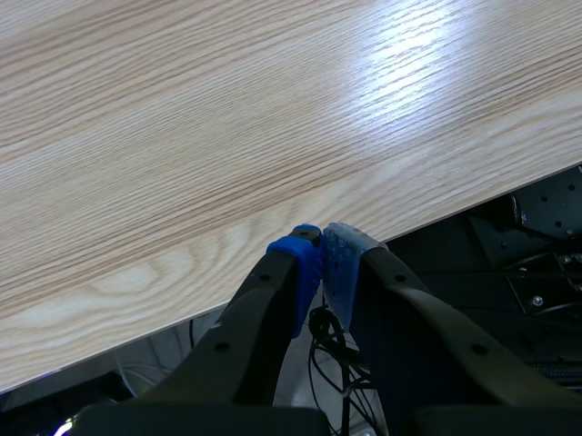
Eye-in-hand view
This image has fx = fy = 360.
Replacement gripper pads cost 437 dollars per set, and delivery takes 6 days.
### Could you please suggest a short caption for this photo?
Robot gripper at a wooden table's edge

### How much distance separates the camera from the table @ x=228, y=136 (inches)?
7.5 inches

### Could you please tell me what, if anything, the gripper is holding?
The gripper doesn't appear to be holding any object, as its fingertips are closed together.

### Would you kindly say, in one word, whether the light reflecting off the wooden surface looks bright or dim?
Bright

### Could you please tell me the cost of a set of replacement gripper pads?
437 dollars

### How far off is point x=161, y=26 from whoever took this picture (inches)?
8.2 inches

